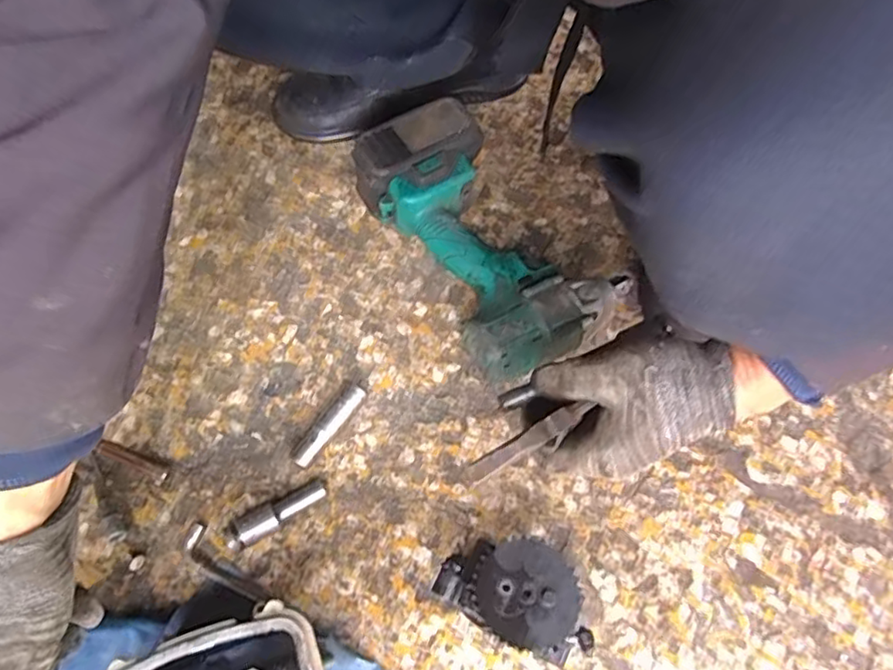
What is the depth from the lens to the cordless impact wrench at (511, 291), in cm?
52.0
